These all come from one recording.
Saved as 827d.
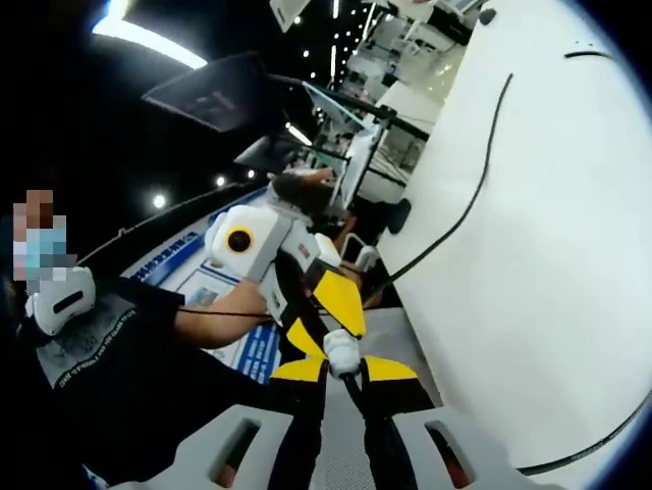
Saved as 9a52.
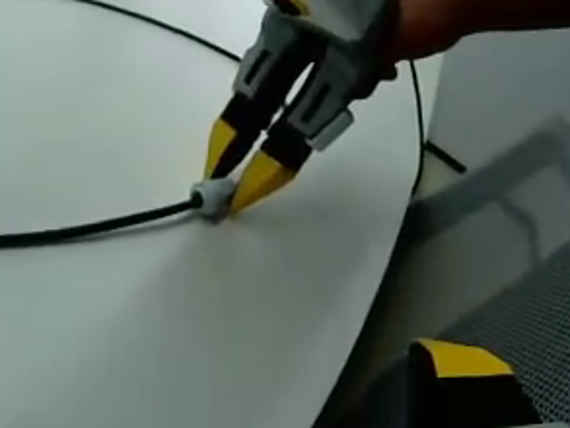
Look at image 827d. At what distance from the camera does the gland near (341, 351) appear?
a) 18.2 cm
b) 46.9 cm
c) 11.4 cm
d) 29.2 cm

c

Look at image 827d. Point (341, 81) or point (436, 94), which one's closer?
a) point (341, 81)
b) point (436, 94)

b

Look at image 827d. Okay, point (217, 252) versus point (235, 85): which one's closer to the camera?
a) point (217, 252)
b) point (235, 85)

a

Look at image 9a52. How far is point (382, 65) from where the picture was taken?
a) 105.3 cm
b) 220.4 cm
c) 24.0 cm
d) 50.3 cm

c

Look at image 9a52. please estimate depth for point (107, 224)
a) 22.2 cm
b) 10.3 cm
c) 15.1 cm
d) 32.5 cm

a

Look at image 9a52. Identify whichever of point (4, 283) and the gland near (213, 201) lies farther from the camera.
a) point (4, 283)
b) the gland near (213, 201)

b

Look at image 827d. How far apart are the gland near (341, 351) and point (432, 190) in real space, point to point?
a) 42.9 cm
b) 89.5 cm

a

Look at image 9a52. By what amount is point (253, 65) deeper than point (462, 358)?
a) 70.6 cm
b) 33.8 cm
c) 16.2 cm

c

